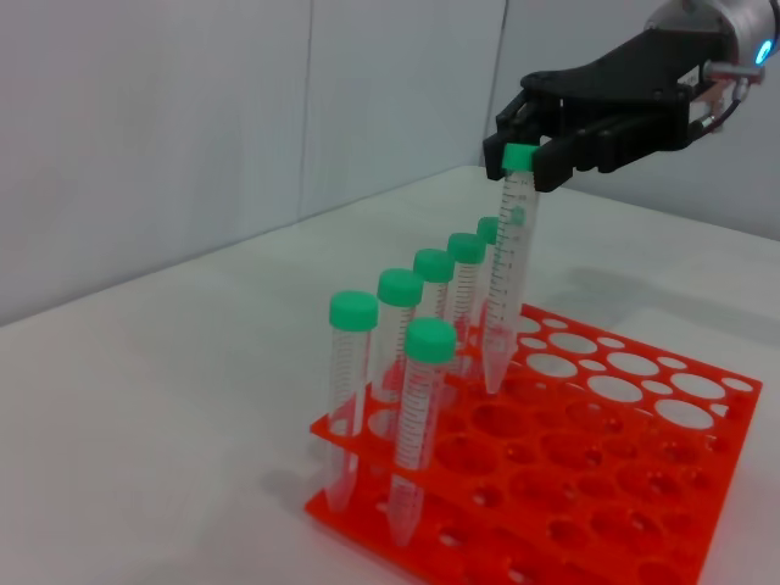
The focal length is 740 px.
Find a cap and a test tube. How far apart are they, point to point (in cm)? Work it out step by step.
Cap: pixel (354, 307), depth ≈ 31.2 cm
Test tube: pixel (432, 335), depth ≈ 29.7 cm
Difference across the image ≈ 3.4 cm
Depth difference = 31.2 − 29.7 = 1.5 cm
Distance = √(difference across the image² + depth difference²) = √(3.4² + 1.5²) = 3.7 cm
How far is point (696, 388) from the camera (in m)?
0.529
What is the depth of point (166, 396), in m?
0.447
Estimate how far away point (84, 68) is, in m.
0.496
